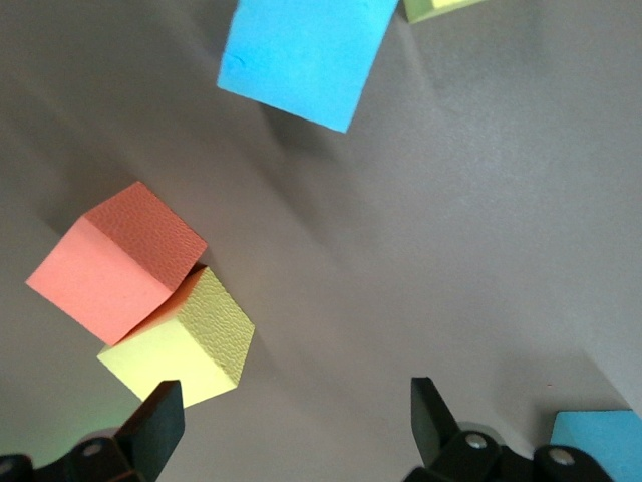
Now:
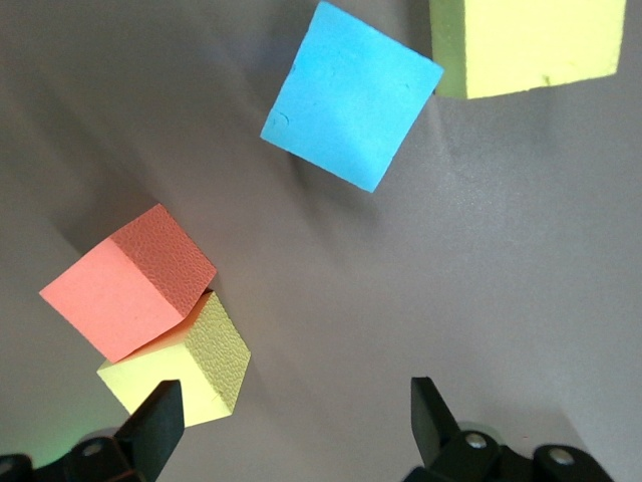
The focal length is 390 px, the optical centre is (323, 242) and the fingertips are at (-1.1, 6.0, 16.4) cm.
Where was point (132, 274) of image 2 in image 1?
[113, 252]
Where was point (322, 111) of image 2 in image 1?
[278, 48]
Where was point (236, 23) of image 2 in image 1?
out of view
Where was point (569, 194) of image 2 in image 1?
[570, 116]
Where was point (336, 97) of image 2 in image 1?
[291, 29]
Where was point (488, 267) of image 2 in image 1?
[489, 208]
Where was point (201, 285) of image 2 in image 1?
[190, 259]
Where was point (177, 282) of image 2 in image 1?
[162, 257]
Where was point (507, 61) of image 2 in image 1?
out of view
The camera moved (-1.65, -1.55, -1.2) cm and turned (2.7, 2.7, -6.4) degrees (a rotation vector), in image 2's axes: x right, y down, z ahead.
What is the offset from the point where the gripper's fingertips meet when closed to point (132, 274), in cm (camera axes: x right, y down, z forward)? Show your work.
In image 1: (113, 252)
Lens distortion: small
Corrected for the turn = (113, 252) rotated by (-2.7, -2.7, 6.4) degrees = (88, 246)
Disparity in x = 88 - 132 = -44 px
Pixels from centre = 88 - 323 = -235 px
Depth = (focal length × move right - pixels from centre × move ahead) / disparity = (390 × (-1.65) - (-235) × (-1.2)) / (-44) = (-643.5 - 282) / (-44) = -925.5 / (-44) = 21.0 cm
Right of the camera = (x - centre x) × depth / focal length = (132 - 323) × 21.0 / 390 = -10.3 cm
Down from the camera = (y - centre y) × depth / focal length = (274 - 242) × 21.0 / 390 = 1.7 cm
From the fingertips = (right, down, depth) - fingertips = (-10.3, 1.7, 21.0) - (-1.1, 6.0, 16.4) = (-9.2, -4.3, 4.6) cm
Between the fingers? no
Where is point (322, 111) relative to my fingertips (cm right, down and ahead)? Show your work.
In image 1: (278, 48)
Lens distortion: small
Corrected for the turn = (278, 48) rotated by (-2.7, -2.7, 6.4) degrees = (281, 65)
Disparity in y = 65 - 111 = -46 px
Pixels from centre = 65 - 242 = -177 px
Depth = (focal length × move down - pixels from centre × move ahead) / disparity = (390 × (-1.55) - (-177) × (-1.2)) / (-46) = (-604.5 - 212.4) / (-46) = -816.9 / (-46) = 17.8 cm
Right of the camera = (x - centre x) × depth / focal length = (322 - 323) × 17.8 / 390 = 0.0 cm
Down from the camera = (y - centre y) × depth / focal length = (111 - 242) × 17.8 / 390 = -6.0 cm
From the fingertips = (right, down, depth) - fingertips = (0.0, -6.0, 17.8) - (-1.1, 6.0, 16.4) = (1.1, -12.0, 1.4) cm
Between the fingers? no
